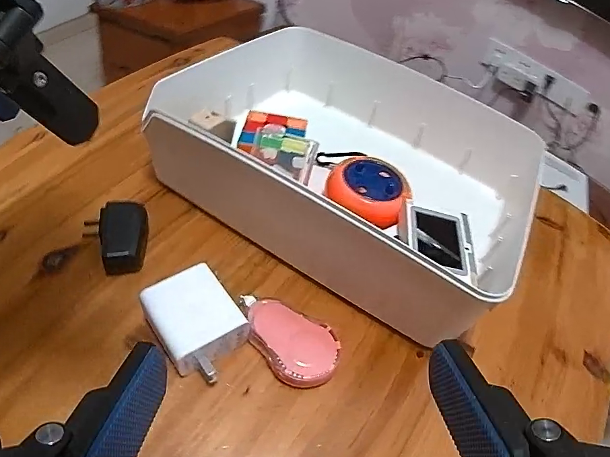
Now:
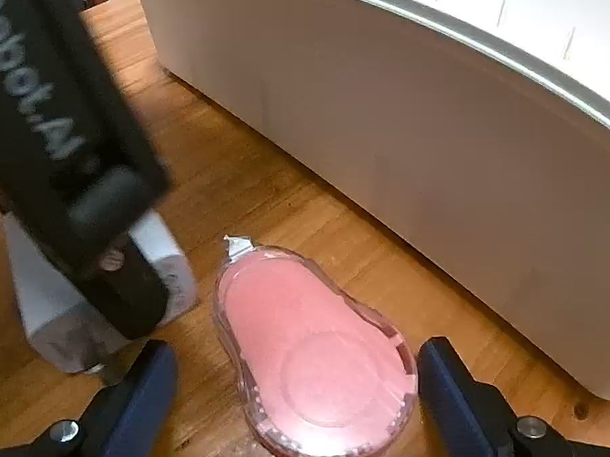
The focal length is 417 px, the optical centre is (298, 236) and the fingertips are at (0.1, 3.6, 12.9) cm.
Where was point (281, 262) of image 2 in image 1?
[271, 304]
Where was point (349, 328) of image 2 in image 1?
[308, 328]
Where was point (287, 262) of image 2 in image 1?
[274, 303]
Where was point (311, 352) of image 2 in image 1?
[296, 340]
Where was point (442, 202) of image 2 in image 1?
[341, 271]
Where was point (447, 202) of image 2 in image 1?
[343, 271]
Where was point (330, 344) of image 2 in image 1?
[302, 336]
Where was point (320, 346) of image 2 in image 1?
[299, 337]
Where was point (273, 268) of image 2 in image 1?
[269, 308]
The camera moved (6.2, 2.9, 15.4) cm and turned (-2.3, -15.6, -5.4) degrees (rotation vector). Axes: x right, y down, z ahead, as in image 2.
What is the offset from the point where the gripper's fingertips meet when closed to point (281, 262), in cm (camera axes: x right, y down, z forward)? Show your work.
Match in image 1: (271, 304)
Lens distortion: small
Corrected for the turn = (271, 304) rotated by (2.3, 15.6, 5.4) degrees = (380, 290)
Disparity in x = 380 - 281 = 99 px
Pixels from centre = 380 - 298 = 82 px
Depth = (focal length * move right - pixels from centre * move ahead) / disparity = (417 * 6.2 - 82 * 15.4) / 99 = (2585.4 - 1262.8) / 99 = 1322.6 / 99 = 13.4 cm
Right of the camera = (x - centre x) * depth / focal length = (281 - 298) * 13.4 / 417 = -0.5 cm
Down from the camera = (y - centre y) * depth / focal length = (262 - 236) * 13.4 / 417 = 0.8 cm
From the fingertips = (right, down, depth) - fingertips = (-0.5, 0.8, 13.4) - (0.1, 3.6, 12.9) = (-0.6, -2.8, 0.5) cm
Between the fingers? no
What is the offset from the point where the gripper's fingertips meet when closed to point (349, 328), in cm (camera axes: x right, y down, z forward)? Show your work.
Match in image 1: (308, 328)
Lens distortion: small
Corrected for the turn = (308, 328) rotated by (2.3, 15.6, 5.4) degrees = (416, 320)
Disparity in x = 416 - 349 = 67 px
Pixels from centre = 416 - 298 = 118 px
Depth = (focal length * move right - pixels from centre * move ahead) / disparity = (417 * 6.2 - 118 * 15.4) / 67 = (2585.4 - 1817.2) / 67 = 768.2 / 67 = 11.5 cm
Right of the camera = (x - centre x) * depth / focal length = (349 - 298) * 11.5 / 417 = 1.4 cm
Down from the camera = (y - centre y) * depth / focal length = (328 - 236) * 11.5 / 417 = 2.5 cm
From the fingertips = (right, down, depth) - fingertips = (1.4, 2.5, 11.5) - (0.1, 3.6, 12.9) = (1.3, -1.1, -1.4) cm
Between the fingers? maybe
